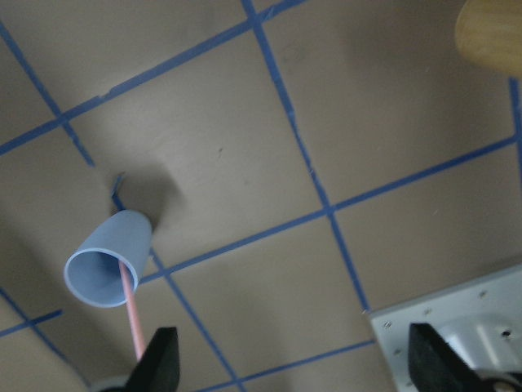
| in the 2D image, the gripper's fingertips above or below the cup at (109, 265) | below |
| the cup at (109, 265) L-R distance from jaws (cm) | left by 19.1 |
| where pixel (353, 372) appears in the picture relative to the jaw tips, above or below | below |
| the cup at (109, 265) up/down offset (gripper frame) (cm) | down by 5.4 |
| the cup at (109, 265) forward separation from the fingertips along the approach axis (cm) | 27.7 |
